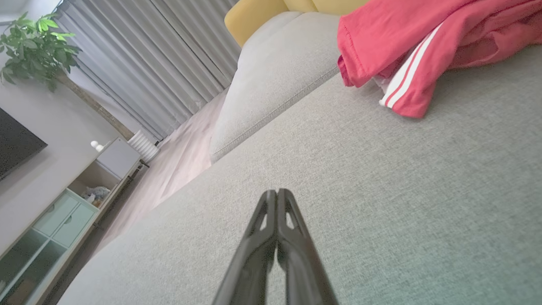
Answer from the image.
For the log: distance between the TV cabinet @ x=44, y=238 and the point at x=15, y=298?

Roughly 414 mm.

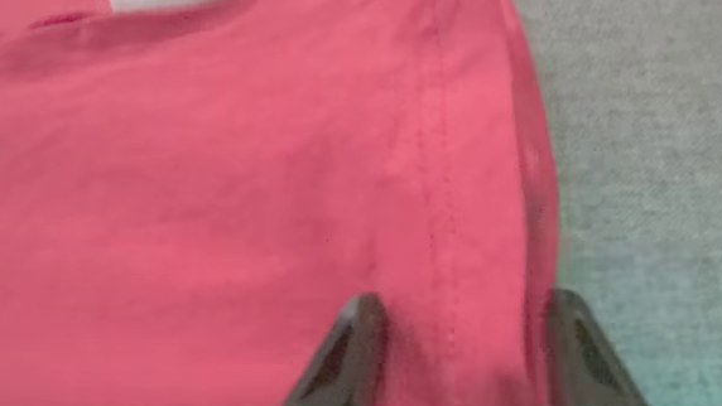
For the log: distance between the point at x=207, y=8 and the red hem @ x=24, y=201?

Roughly 54 mm.

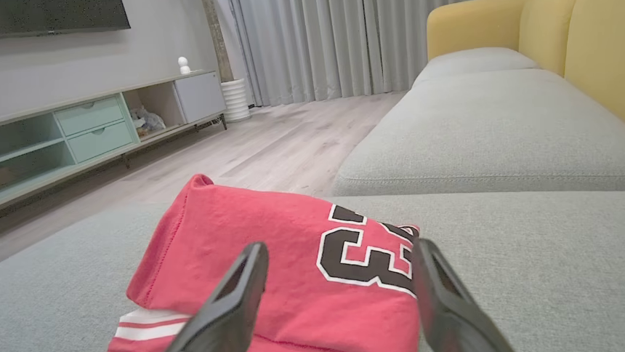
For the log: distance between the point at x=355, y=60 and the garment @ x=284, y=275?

Roughly 3760 mm.

